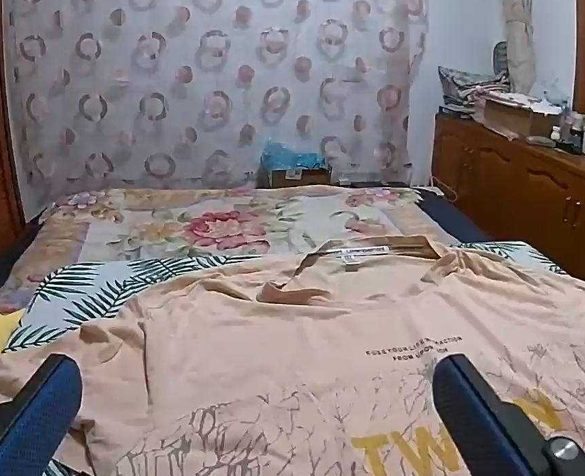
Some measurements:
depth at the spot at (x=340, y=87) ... 217 centimeters.
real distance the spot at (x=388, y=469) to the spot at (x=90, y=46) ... 221 centimeters.
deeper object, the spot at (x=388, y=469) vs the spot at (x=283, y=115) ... The spot at (x=283, y=115).
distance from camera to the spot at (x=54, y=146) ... 195 centimeters.
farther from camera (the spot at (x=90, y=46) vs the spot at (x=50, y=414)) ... The spot at (x=90, y=46).
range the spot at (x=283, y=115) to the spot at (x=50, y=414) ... 220 centimeters.
